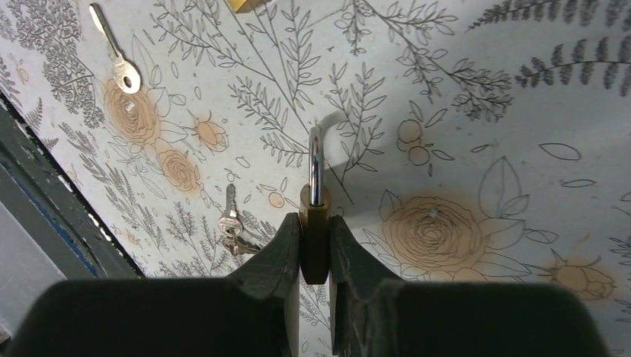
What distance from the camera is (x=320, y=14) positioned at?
0.120 metres

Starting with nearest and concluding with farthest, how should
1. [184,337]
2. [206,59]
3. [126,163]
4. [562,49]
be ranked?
1. [184,337]
2. [562,49]
3. [206,59]
4. [126,163]

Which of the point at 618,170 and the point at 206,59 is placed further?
the point at 206,59

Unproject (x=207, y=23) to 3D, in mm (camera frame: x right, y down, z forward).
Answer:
(-46, -66, 140)

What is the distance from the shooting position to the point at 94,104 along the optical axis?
0.196m

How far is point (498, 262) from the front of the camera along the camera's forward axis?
5.30 inches

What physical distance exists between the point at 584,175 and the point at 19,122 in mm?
335

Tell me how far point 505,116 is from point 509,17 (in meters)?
0.030

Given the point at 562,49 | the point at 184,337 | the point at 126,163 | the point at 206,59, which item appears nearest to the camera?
the point at 184,337

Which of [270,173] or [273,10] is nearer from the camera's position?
[273,10]

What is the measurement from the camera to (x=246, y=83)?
0.478 feet

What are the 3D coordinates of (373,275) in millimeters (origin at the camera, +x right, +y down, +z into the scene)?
(14, 23, 79)

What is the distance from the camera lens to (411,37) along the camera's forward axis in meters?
0.111

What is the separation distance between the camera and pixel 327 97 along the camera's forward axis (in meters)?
0.133

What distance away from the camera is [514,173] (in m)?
0.117

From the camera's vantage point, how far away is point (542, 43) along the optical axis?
0.318 ft

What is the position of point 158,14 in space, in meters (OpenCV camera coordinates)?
(-0.071, -0.074, 0.148)

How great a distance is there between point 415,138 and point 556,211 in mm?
56

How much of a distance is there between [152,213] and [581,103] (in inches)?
9.17

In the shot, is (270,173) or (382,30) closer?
(382,30)

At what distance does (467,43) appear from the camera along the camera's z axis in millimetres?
105

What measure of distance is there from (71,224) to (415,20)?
0.310 metres

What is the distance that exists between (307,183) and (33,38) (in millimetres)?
184
